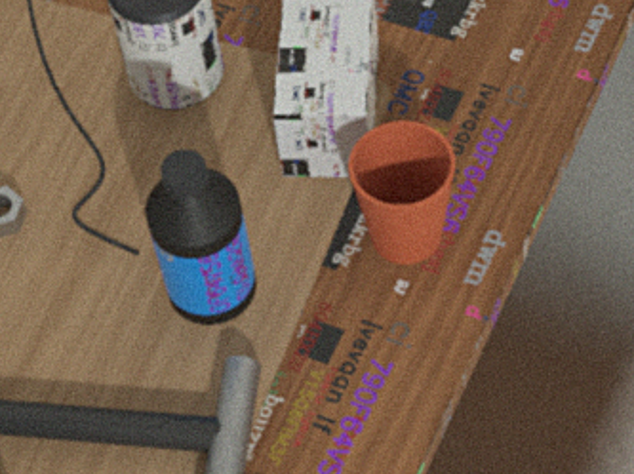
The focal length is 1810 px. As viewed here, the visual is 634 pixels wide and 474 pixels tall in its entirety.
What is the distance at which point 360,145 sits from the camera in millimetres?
1255

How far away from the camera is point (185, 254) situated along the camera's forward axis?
1.209 meters

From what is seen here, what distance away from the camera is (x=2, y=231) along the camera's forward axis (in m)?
1.337

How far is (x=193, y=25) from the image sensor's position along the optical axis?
4.338 ft

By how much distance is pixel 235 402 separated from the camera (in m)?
1.223
